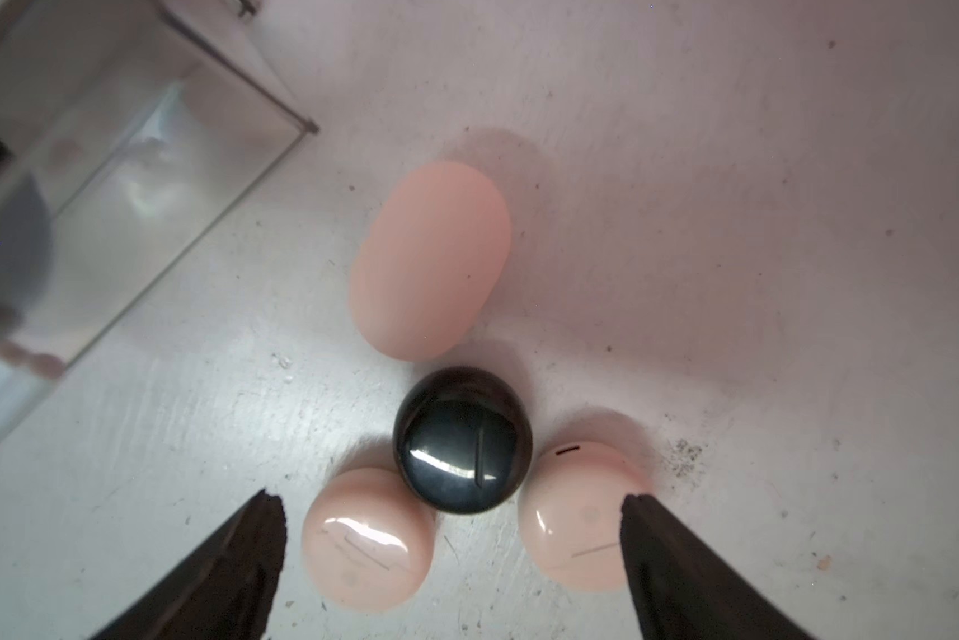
1. camera to the black case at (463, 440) distance pls
a: 3.3 inches
b: 5.1 inches
b
